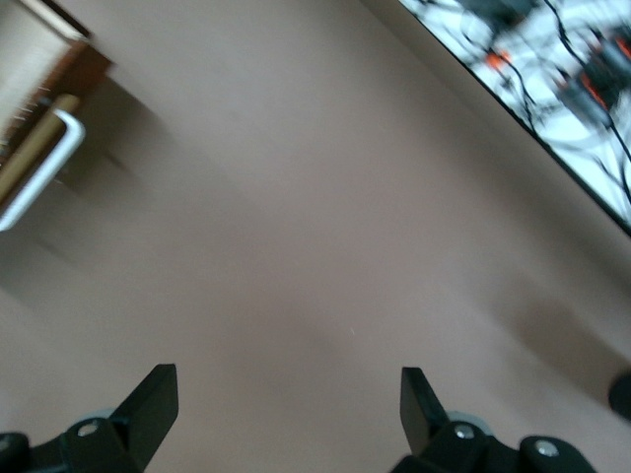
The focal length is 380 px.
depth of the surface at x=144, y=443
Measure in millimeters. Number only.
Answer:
121
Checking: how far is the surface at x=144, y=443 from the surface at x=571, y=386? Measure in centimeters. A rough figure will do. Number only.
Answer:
77
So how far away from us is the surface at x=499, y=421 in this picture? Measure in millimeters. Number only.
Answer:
668
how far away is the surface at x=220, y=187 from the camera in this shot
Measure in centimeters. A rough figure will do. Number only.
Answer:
60
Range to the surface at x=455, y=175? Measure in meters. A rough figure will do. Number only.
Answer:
0.62
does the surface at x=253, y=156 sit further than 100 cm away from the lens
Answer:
No.
